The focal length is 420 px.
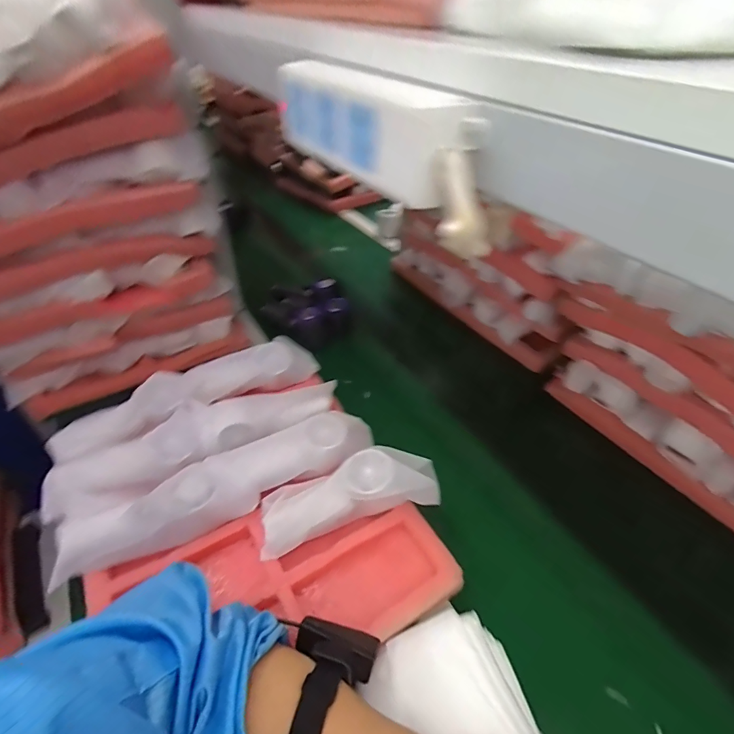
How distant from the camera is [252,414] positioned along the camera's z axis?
527 millimetres

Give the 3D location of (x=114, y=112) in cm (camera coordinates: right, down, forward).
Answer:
(-29.1, -29.3, 47.9)

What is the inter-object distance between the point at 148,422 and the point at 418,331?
25.63 inches

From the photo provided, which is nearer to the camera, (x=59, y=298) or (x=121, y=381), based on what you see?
(x=59, y=298)

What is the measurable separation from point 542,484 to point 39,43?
871 millimetres

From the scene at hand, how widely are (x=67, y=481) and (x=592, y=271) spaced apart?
68.5 cm

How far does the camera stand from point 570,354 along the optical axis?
0.653 metres

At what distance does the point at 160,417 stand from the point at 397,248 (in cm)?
73.5

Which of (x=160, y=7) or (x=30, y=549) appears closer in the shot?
(x=160, y=7)

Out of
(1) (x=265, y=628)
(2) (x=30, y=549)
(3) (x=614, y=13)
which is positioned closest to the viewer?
(3) (x=614, y=13)

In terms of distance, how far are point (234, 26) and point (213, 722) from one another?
3.277 ft

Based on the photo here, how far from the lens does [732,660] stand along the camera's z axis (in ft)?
1.691

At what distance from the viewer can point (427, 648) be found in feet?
1.246

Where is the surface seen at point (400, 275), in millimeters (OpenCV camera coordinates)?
(77, -210, 955)

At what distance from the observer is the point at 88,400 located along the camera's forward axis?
0.625 meters

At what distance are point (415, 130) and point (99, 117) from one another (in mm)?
449

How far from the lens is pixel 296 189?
1.383 meters

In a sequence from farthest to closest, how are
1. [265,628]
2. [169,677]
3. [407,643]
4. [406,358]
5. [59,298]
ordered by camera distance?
[406,358] → [59,298] → [407,643] → [265,628] → [169,677]

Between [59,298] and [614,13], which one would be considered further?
[59,298]

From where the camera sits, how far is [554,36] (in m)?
0.208

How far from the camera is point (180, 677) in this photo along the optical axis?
272 millimetres

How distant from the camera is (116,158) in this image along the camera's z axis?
52.4 centimetres

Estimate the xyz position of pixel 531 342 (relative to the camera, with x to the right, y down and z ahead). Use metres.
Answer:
(0.290, -0.043, 0.735)
